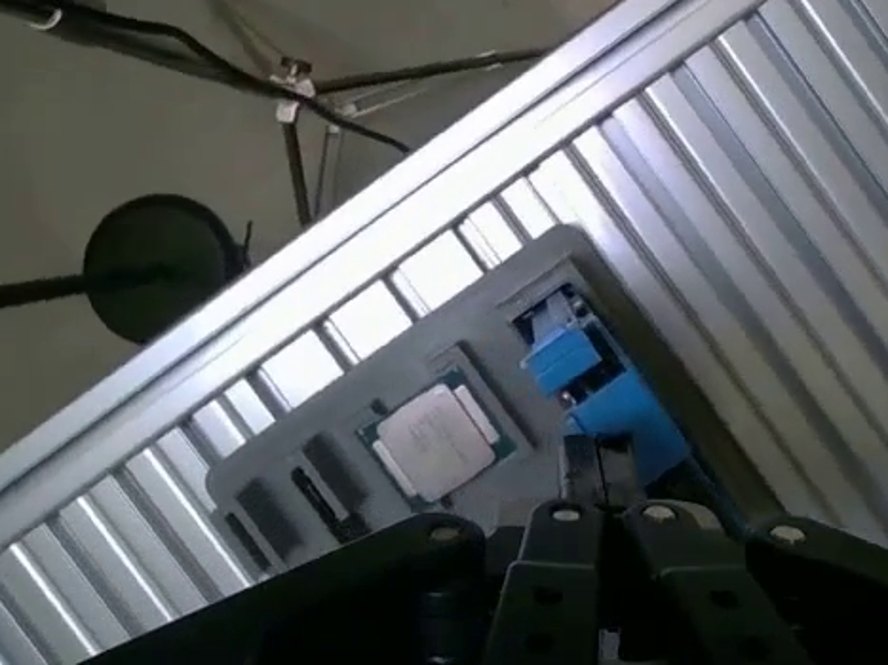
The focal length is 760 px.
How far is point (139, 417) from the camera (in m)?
0.34
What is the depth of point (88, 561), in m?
0.34
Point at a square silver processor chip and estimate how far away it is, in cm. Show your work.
Position in the image: (438, 441)
Edges: (389, 474), (482, 411)
Size in the image = sqrt((482 - 389)^2 + (474 - 411)^2) = 112 px
Physical size: about 4.9 cm
Distance from the camera = focal length * physical size / size in the image = 760 * 4.9 / 112 = 33.3 cm
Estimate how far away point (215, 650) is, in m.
0.08
